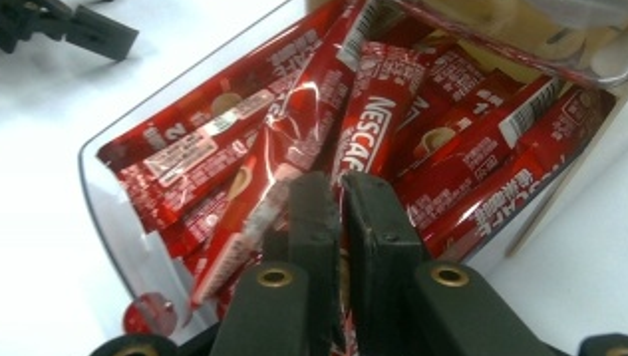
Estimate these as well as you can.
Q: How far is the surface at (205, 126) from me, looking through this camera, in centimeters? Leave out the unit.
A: 16.3
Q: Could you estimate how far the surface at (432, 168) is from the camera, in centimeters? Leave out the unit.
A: 13.8
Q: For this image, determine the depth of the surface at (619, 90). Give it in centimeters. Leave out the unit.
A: 10.5
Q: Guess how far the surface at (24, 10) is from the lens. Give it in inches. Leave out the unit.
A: 8.8
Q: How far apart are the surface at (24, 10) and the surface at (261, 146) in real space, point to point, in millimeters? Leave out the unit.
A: 181
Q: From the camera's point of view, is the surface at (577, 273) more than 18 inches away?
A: No
